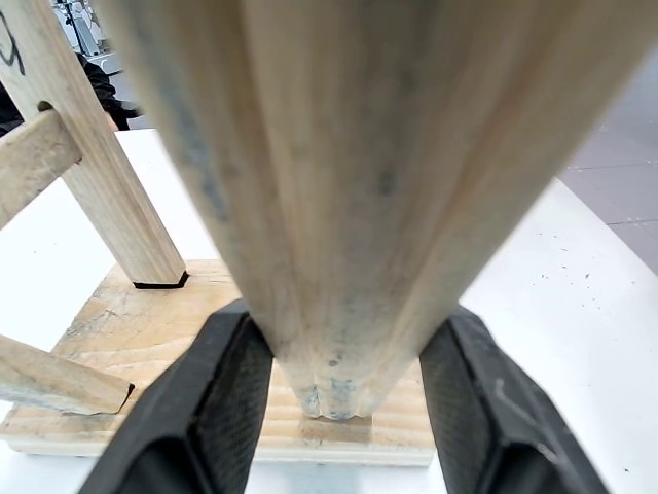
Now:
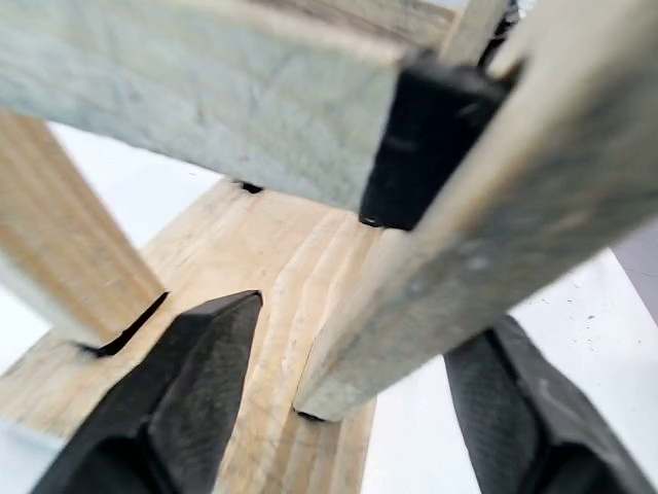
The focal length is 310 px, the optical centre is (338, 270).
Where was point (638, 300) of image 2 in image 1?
[619, 242]
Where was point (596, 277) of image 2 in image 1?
[578, 232]
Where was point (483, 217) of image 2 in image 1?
moved
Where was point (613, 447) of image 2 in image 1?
on the gripper
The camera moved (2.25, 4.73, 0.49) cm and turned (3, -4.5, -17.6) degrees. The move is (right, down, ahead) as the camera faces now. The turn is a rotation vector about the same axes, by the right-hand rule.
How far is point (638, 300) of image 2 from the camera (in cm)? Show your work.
In image 1: (619, 242)
Lens distortion: small
Without the rotation = (619, 242) rotated by (-3, 4.5, 17.6) degrees = (660, 354)
Parallax in y = 354 - 300 = 54 px
Pixels from centre = 354 - 270 = 84 px
Depth = (focal length · move down - pixels from centre · move ahead) / parallax = (310 · 4.73 - 84 · 0.49) / 54 = (1466.3 - 41.16) / 54 = 1425.14 / 54 = 26.4 cm
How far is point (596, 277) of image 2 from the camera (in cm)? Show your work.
In image 1: (578, 232)
Lens distortion: small
Without the rotation = (578, 232) rotated by (-3, 4.5, 17.6) degrees = (617, 329)
Parallax in y = 329 - 277 = 52 px
Pixels from centre = 329 - 270 = 59 px
Depth = (focal length · move down - pixels from centre · move ahead) / parallax = (310 · 4.73 - 59 · 0.49) / 52 = (1466.3 - 28.91) / 52 = 1437.39 / 52 = 27.6 cm
